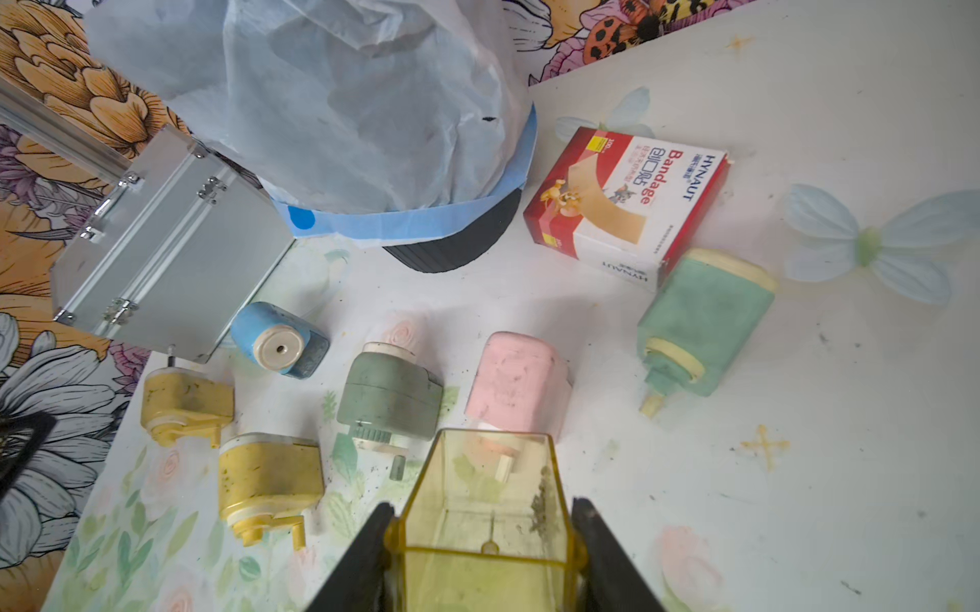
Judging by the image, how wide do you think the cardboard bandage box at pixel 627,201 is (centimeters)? Around 13.2cm, I'd say.
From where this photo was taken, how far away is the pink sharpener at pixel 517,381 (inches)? Depth: 8.9in.
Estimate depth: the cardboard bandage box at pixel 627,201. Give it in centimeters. I'd estimate 28.0cm.
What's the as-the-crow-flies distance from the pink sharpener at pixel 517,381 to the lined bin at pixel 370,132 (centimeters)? 17.7cm or so.
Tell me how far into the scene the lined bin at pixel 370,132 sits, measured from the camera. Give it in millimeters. Estimated at 218mm.
